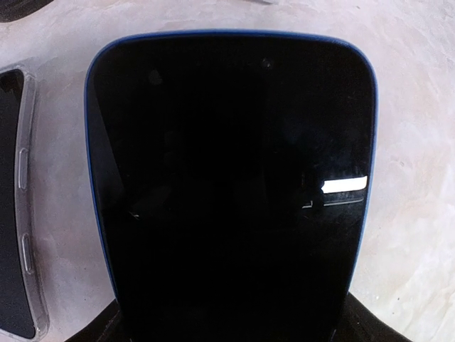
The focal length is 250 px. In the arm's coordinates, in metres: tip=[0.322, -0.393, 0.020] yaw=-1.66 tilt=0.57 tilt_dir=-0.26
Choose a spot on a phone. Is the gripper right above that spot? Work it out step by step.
Phone: at (25, 293)
Where the gripper would land: (231, 296)
Offset right in the image: about -0.102 m
Offset up in the image: about -0.009 m
Image right, in the arm's axes = (cos(yaw), sin(yaw)) = (cos(-1.66), sin(-1.66)) = (-0.089, -0.996)
Image up, in the arm's axes = (-sin(yaw), cos(yaw)) = (0.996, -0.089)
Move = offset right * image right + offset up * image up = -0.102 * (-0.089, -0.996) + (-0.009) * (0.996, -0.089) = (0.000, 0.102) m
Target = tip + move = (0.322, -0.393) + (0.000, 0.102) = (0.322, -0.291) m
Length of the move = sqrt(0.000^2 + 0.102^2) = 0.102 m
Lined up (within 0.02 m)? 0.102 >= 0.02, so no
